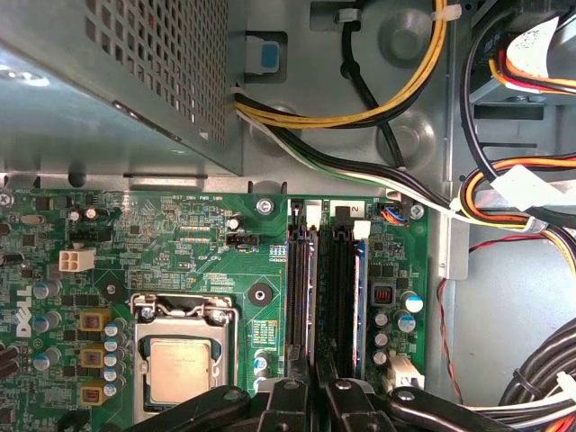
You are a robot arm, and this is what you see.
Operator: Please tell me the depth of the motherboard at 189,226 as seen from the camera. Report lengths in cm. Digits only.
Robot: 17.6
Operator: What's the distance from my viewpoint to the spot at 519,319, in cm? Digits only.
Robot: 18.4
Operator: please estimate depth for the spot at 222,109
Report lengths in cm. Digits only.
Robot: 13.8
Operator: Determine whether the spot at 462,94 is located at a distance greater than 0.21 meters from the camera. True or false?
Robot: false
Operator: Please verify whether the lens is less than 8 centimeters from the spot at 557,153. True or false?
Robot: false
